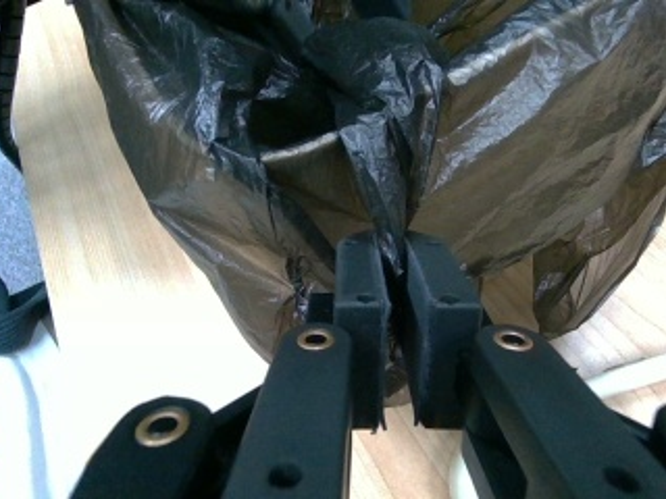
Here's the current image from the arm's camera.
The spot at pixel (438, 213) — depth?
~9.8 cm
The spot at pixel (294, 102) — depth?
~10.1 cm
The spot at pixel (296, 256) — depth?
~10.0 cm
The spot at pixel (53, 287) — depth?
~26.6 cm
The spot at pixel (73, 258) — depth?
~27.4 cm
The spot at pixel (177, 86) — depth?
~9.5 cm
